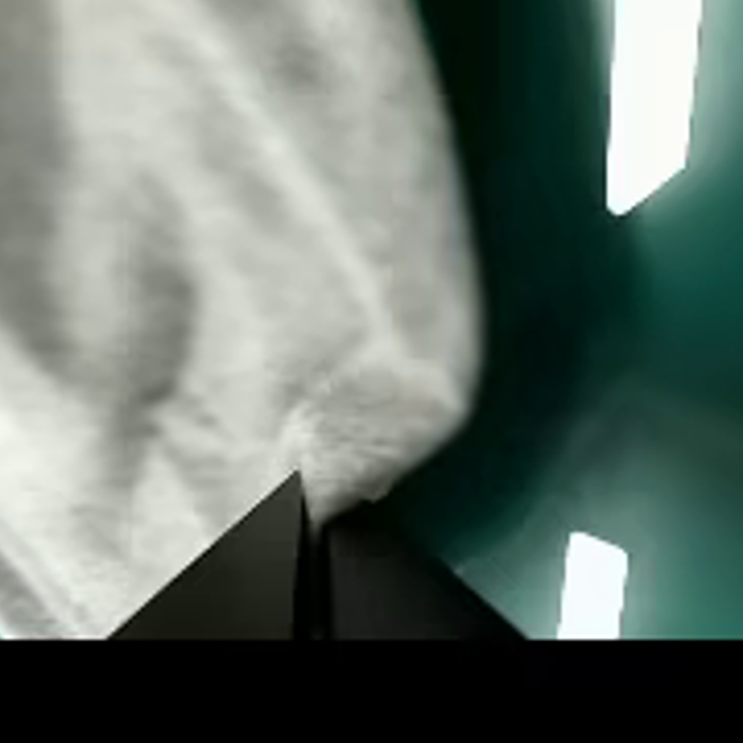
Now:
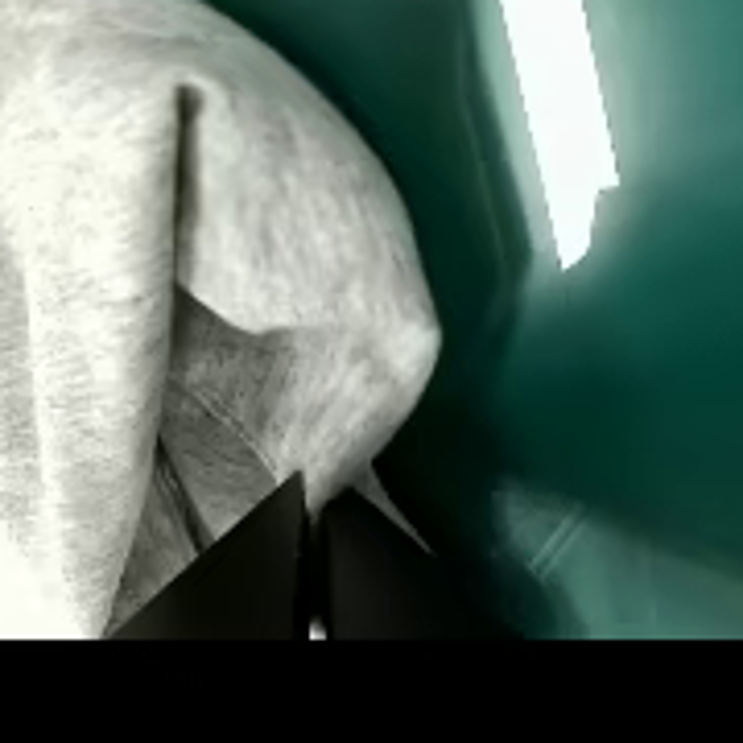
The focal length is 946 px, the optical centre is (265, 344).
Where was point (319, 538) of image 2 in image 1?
on the gripper
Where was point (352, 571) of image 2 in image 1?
on the gripper
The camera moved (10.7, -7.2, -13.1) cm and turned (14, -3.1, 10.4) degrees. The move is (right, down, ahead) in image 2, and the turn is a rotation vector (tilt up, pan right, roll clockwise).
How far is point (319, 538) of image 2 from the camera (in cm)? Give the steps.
In image 1: it moves with the camera, so can't triangulate
Depth by eye ≈ 17.1 cm
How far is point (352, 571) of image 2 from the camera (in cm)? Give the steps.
In image 1: it moves with the camera, so can't triangulate
Depth by eye ≈ 14.8 cm
